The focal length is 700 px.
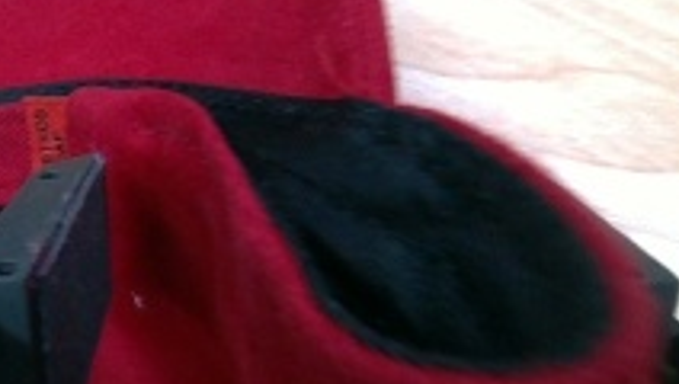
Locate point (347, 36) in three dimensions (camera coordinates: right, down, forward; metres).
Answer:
(0.001, -0.030, 0.135)

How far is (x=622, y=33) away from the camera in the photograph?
16.1 cm

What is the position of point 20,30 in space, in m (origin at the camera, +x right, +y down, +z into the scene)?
(-0.079, -0.040, 0.162)

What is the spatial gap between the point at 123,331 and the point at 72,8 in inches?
3.59

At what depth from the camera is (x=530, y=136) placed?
149 mm

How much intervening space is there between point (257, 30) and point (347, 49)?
2.8cm

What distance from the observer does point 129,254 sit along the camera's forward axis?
116 millimetres

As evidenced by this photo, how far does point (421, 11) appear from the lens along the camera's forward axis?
0.168 meters

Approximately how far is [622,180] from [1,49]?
140mm

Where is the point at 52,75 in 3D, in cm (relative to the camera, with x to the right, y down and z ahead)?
(-6.7, -2.7, 15.4)

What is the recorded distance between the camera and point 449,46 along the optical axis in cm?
16.2

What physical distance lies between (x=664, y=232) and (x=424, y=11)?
7.0cm

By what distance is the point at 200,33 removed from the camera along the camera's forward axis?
15.6cm

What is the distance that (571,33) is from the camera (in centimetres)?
16.2

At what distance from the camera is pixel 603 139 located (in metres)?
0.148

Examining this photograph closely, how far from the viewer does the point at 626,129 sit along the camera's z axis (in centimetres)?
14.9
